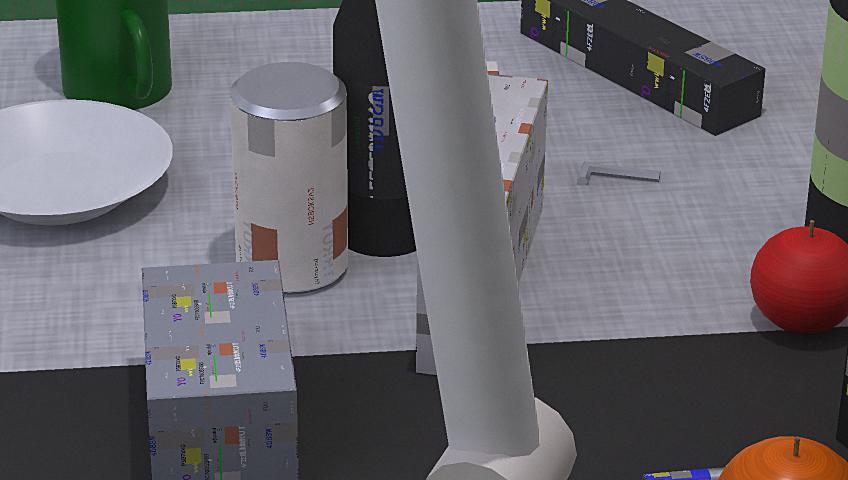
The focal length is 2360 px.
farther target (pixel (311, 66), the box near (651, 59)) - the box near (651, 59)
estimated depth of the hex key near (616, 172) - 1.49 m
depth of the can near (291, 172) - 1.33 m
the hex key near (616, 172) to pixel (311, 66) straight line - 0.24 m
